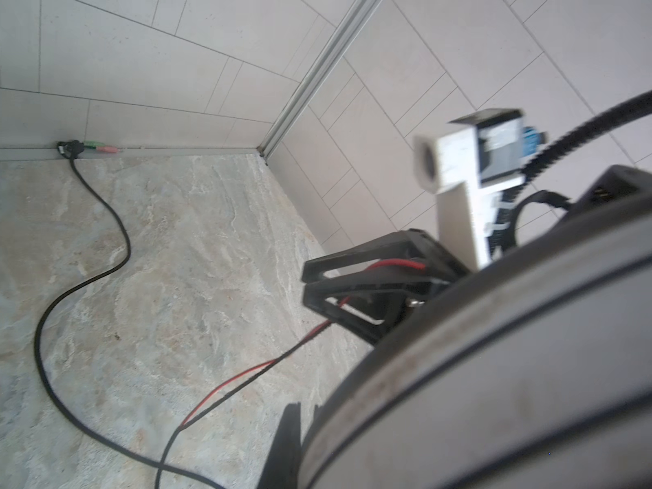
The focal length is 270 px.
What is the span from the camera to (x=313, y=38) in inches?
24.52

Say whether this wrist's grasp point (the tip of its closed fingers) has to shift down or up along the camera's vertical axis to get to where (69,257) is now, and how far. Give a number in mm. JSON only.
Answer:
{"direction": "up", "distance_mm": 41}

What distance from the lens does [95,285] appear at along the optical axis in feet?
1.097

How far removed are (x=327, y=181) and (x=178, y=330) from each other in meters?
0.541

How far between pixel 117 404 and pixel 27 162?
33.9 cm

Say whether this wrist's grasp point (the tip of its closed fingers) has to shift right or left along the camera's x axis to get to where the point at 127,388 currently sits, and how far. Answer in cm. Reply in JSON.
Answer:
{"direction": "left", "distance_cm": 23.2}

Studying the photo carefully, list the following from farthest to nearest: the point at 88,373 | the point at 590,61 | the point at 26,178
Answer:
the point at 590,61 → the point at 26,178 → the point at 88,373

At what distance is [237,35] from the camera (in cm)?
48.9

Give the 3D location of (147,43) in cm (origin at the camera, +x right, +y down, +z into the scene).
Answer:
(-26.4, -27.7, 39.5)

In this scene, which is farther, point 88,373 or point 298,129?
point 298,129

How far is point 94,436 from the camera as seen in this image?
0.261 meters

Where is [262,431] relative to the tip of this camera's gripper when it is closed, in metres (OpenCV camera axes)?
(-0.087, 0.207, 0.299)

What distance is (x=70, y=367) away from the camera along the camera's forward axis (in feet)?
0.907

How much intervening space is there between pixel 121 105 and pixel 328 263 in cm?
47.6

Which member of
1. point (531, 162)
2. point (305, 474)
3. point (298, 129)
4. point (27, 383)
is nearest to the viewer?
point (305, 474)

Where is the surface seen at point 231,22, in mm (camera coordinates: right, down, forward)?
(-160, -345, 461)

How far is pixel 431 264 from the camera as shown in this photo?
0.175 metres

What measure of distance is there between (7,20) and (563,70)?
0.793 metres

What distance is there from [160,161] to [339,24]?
0.481 metres

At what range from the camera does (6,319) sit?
25.9cm

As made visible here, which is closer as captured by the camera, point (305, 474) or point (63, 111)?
point (305, 474)

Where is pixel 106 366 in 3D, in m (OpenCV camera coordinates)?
(-0.265, 0.137, 0.299)

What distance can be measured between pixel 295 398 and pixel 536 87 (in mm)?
678

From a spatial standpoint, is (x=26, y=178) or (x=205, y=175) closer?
(x=26, y=178)

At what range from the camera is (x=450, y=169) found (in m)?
0.156

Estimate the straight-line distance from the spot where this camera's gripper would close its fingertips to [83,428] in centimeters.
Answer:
32.4

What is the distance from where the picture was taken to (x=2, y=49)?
0.951 feet
